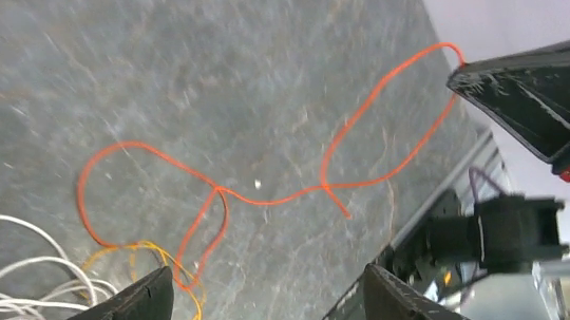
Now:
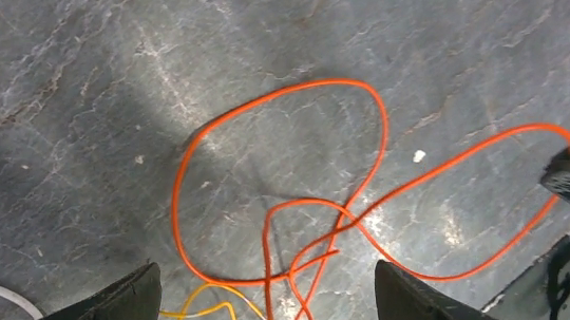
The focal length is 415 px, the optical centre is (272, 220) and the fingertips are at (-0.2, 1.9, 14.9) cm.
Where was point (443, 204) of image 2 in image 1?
[284, 214]
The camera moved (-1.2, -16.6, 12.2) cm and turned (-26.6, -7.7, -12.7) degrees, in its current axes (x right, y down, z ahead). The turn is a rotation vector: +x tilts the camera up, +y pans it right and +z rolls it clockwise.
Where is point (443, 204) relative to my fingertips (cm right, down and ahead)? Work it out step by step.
Same point in image 1: (284, 214)
Lens distortion: small
Without the rotation = (284, 214) rotated by (26.6, 7.7, 12.7) degrees = (371, 15)
Disparity in y = 15 − 204 = -189 px
Pixels from centre = 15 − 220 = -205 px
Depth = (focal length × move down − pixels from centre × move ahead) / disparity = (415 × (-16.6) − (-205) × 12.2) / (-189) = (-6889 − (-2501)) / (-189) = -4388 / (-189) = 23.2 cm
Right of the camera = (x − centre x) × depth / focal length = (443 − 272) × 23.2 / 415 = 9.6 cm
Down from the camera = (y − centre y) × depth / focal length = (204 − 220) × 23.2 / 415 = -0.9 cm
From the fingertips = (right, down, depth) − fingertips = (9.6, -0.9, 23.2) − (-0.2, 1.9, 14.9) = (9.8, -2.8, 8.3) cm
Between the fingers? no
